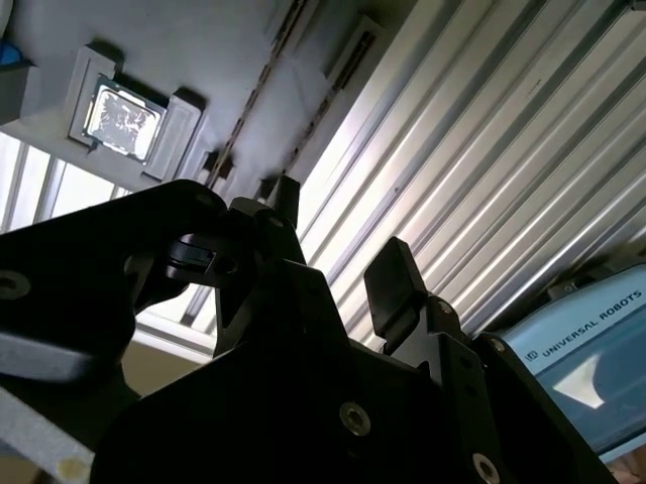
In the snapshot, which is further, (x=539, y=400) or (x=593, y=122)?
(x=593, y=122)

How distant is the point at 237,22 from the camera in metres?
0.207

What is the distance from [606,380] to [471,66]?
0.285 m

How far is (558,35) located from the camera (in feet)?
0.732

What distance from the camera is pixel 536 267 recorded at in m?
0.308

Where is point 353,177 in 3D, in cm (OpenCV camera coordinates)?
(2.1, -4.2, 26.2)

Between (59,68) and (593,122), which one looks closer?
(59,68)

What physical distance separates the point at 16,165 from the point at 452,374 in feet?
0.926

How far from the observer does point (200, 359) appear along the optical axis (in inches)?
13.50

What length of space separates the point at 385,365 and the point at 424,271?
0.748 ft

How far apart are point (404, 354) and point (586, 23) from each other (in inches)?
8.87

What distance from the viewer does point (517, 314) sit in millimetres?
334

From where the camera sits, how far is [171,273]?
99 mm

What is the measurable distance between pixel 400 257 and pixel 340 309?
0.612ft

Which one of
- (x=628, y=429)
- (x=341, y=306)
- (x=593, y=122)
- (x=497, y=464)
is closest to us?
(x=497, y=464)

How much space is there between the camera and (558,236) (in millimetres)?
294

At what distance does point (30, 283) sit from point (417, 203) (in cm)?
24.0

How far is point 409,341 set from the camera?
11.4 centimetres

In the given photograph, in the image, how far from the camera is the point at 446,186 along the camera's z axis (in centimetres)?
26.9

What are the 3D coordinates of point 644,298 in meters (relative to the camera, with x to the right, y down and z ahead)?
(0.229, 0.041, 0.281)

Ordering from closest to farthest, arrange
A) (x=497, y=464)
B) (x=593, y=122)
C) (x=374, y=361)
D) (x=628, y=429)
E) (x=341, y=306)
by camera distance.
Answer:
(x=497, y=464)
(x=374, y=361)
(x=593, y=122)
(x=341, y=306)
(x=628, y=429)

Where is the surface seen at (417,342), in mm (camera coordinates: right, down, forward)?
(26, 28, 109)

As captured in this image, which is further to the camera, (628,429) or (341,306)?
(628,429)
